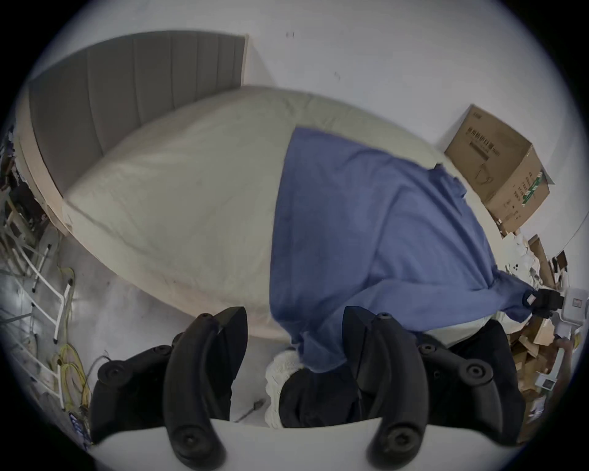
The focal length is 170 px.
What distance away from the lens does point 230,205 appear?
0.659 feet

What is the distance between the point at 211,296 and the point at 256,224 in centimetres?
9.1

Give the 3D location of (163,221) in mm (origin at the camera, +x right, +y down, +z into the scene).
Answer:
(-155, -18, 170)

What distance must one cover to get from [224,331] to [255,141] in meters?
0.339

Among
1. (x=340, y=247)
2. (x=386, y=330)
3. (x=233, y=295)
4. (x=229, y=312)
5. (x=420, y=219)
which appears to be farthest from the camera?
(x=420, y=219)

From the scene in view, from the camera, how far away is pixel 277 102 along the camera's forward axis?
0.549 meters

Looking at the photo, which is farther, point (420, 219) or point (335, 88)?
point (335, 88)

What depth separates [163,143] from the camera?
274 millimetres

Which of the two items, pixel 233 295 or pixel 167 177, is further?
pixel 167 177

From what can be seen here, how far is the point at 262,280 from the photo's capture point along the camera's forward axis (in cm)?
15.5

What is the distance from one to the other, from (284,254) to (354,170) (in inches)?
8.65

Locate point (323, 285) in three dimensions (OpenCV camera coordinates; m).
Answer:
(0.028, 0.047, 0.160)

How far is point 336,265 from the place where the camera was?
0.574ft

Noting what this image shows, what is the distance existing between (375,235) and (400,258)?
45 mm

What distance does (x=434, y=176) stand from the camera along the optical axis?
0.371 meters

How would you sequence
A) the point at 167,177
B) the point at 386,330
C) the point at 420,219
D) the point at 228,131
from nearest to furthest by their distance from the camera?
1. the point at 386,330
2. the point at 167,177
3. the point at 420,219
4. the point at 228,131

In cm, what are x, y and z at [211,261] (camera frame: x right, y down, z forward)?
(-8.0, 2.4, 15.6)

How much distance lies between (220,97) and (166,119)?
1.024 ft

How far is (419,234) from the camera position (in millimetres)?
226

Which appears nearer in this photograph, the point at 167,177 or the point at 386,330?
the point at 386,330

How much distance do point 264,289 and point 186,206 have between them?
0.142 meters

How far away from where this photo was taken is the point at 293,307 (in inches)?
5.72

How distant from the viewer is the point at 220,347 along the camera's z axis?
60 mm
